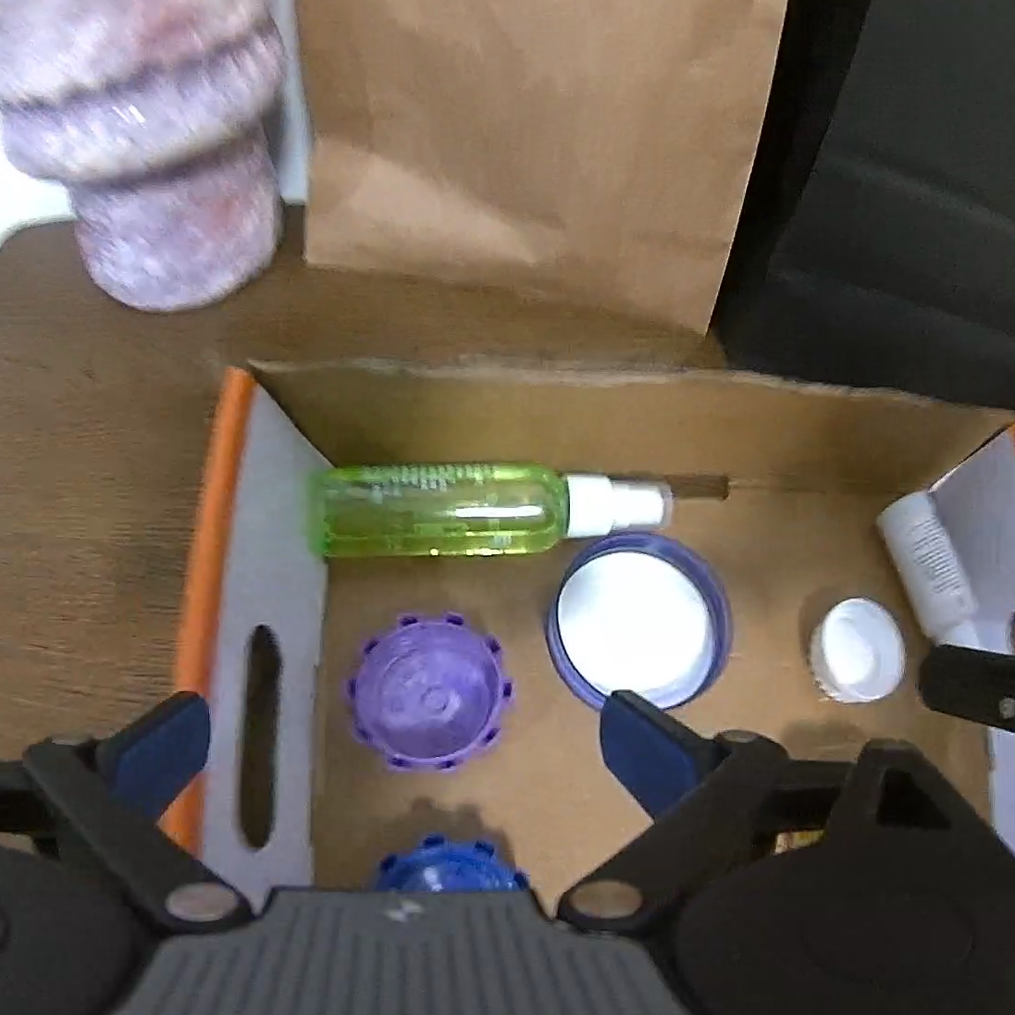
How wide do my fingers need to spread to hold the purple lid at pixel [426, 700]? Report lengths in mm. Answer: About 54 mm across.
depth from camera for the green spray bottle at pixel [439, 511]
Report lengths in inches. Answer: The camera is 9.5 in from the green spray bottle at pixel [439, 511].
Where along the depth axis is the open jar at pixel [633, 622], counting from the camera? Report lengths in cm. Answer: Roughly 24.0 cm from the viewpoint.
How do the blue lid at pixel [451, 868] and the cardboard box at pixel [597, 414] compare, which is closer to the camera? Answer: The blue lid is closer.
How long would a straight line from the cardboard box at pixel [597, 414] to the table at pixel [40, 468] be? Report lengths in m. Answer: Around 0.240 m, point to point.
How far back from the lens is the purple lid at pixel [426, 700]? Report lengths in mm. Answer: Around 217 mm.
